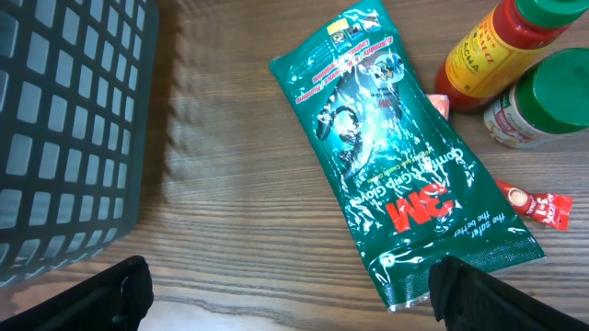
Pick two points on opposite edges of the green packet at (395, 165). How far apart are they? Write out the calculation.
True size ≈ 12.7 cm
Edge pixels: (339, 202), (452, 128)
Size in the image = √((452 - 339)² + (202 - 128)²) = 135 px
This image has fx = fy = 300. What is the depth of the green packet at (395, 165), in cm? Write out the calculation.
Distance from the camera = focal length × true size / size in the image = 300 × 12.7 / 135 = 28.2 cm
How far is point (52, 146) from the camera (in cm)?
22.1
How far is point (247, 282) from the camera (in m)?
0.326
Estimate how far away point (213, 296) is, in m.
0.329
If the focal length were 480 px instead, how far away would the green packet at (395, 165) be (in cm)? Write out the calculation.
Distance from the camera = focal length × true size / size in the image = 480 × 12.7 / 135 = 45.2 cm
